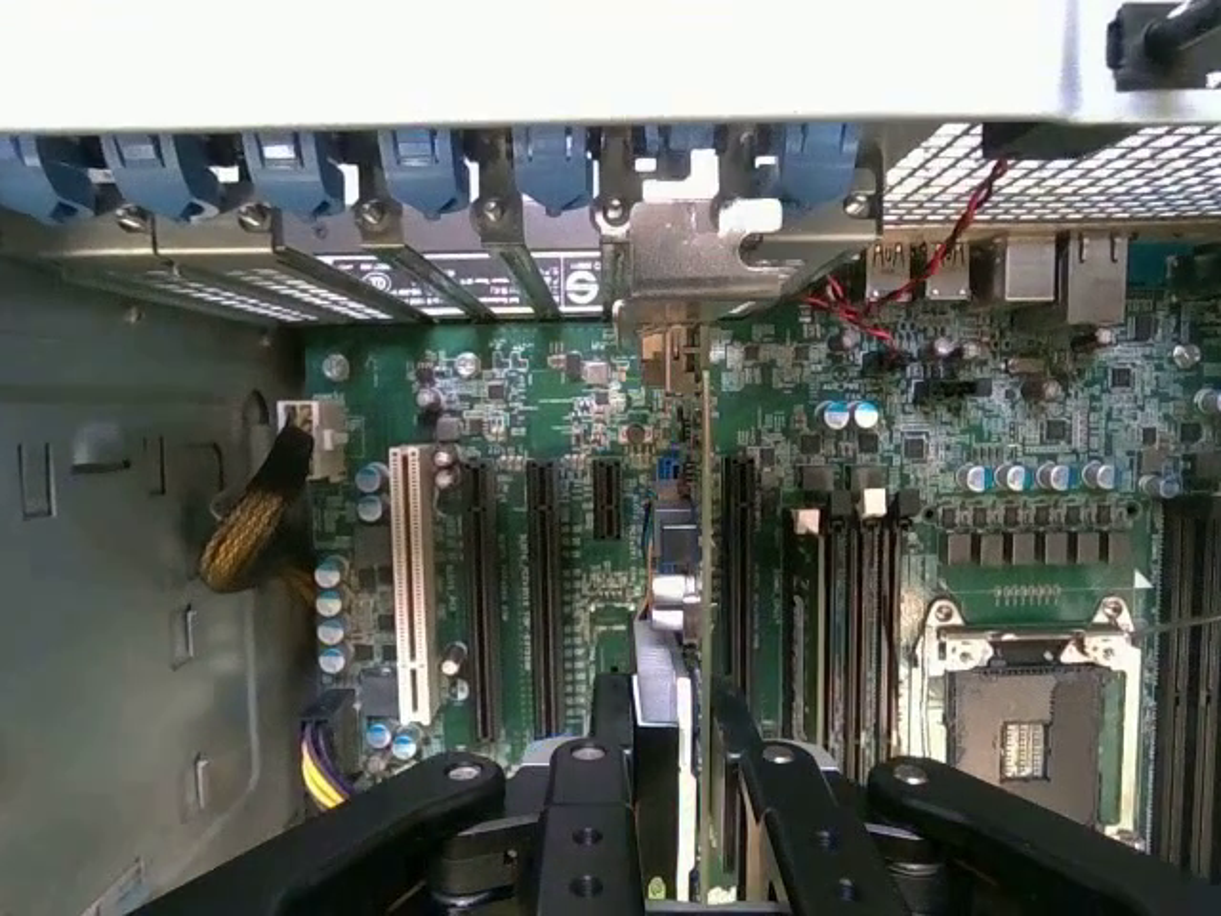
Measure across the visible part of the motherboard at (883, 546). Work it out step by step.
Actual size ≈ 28.0 cm
Edge pixels: (315, 546), (1191, 546)
Size in pixels = 1191 - 315 = 876 px
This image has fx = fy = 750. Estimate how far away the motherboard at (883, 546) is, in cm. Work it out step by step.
Depth = focal length × actual size / size in pixels = 750 × 28.0 / 876 = 24.0 cm
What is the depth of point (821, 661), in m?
0.241
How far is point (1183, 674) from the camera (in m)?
0.243
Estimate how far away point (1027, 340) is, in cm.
23.6
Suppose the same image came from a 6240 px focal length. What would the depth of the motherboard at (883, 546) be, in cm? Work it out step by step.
Depth = focal length × actual size / size in pixels = 6240 × 28.0 / 876 = 199.5 cm
